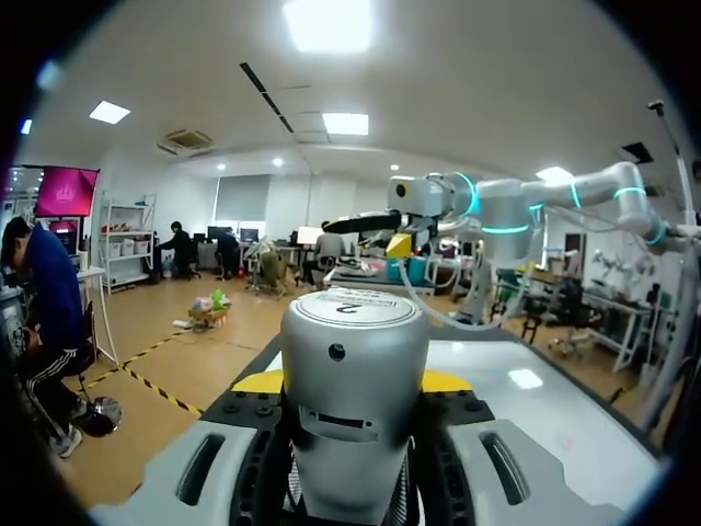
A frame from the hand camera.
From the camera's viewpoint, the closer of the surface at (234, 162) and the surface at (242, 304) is the surface at (242, 304).
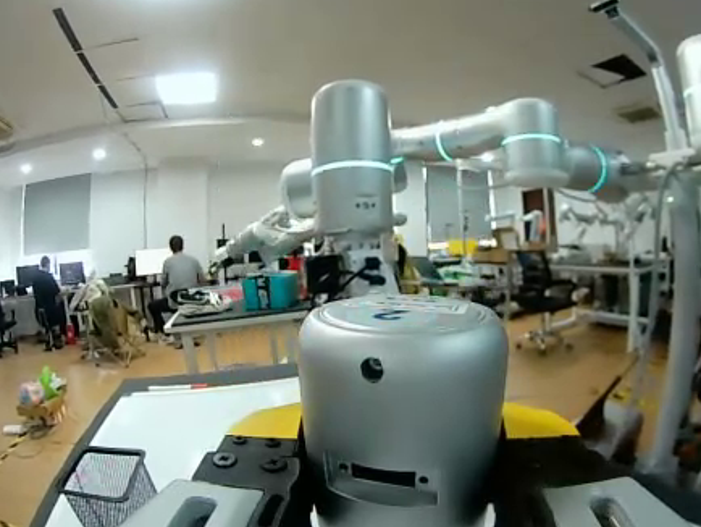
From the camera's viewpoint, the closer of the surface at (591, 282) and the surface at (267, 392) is the surface at (267, 392).
